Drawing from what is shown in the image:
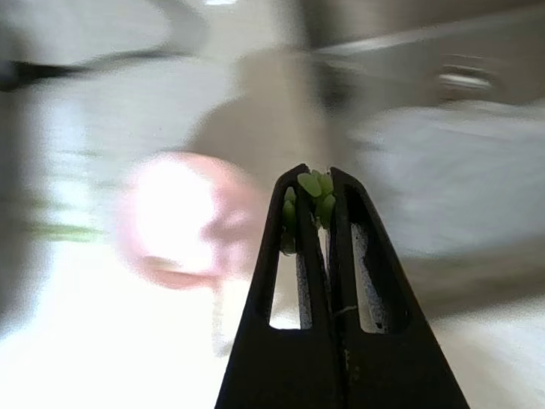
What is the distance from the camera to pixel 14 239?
0.47 metres

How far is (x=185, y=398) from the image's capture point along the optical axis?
438mm

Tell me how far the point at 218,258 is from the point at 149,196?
9.3 centimetres

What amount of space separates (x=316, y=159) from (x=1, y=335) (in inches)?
13.63

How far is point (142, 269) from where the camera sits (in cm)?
46.8

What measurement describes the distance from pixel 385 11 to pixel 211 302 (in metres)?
0.36

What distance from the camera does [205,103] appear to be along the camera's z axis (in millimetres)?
498

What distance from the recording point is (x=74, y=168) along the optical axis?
1.603 feet

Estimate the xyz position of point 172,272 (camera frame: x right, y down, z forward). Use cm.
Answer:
(-9.7, 6.5, 46.5)

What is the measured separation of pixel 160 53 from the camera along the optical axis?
0.51 m

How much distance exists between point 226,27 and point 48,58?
0.629 feet

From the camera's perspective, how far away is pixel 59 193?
484 millimetres

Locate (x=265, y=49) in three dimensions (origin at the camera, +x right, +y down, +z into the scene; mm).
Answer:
(-9, -164, 510)

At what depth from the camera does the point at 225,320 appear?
45.4cm
